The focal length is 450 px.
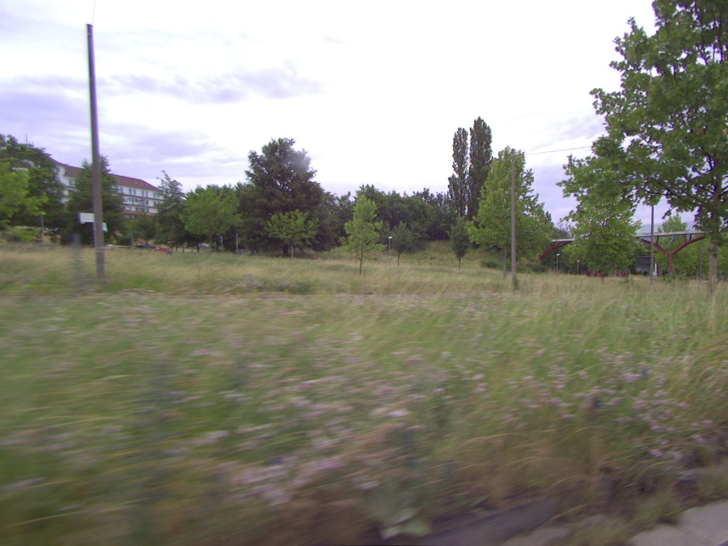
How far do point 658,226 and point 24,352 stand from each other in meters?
84.8

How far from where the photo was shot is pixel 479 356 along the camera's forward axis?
3.97 m

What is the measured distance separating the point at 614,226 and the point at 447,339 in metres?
53.2

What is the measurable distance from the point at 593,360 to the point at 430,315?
2603mm

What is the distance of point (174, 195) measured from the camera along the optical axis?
64.1 meters

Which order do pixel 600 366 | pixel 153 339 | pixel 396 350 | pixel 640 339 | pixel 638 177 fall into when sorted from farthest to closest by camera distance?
pixel 638 177 → pixel 640 339 → pixel 396 350 → pixel 600 366 → pixel 153 339

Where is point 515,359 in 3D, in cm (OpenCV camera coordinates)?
(148, 81, 428)

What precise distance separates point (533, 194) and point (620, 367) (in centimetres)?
3693

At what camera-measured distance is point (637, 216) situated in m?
47.8

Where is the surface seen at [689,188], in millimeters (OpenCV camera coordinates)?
(9616, -2395, 12741)

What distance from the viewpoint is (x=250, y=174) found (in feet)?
185

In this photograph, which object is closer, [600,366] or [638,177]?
[600,366]

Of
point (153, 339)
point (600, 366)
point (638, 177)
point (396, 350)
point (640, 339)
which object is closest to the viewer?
point (153, 339)

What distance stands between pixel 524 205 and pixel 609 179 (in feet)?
94.3

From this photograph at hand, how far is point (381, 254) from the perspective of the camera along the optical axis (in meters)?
66.0

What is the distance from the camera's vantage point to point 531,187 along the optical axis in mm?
39082

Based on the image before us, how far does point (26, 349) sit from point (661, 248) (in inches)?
2842

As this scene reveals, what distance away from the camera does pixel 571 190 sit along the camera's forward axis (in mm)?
11983

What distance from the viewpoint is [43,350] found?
368cm

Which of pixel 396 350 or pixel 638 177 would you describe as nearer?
pixel 396 350

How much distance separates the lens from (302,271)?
2710cm

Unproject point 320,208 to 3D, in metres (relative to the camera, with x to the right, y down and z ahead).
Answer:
(-5.89, -8.46, 61.93)

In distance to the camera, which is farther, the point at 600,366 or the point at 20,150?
the point at 20,150
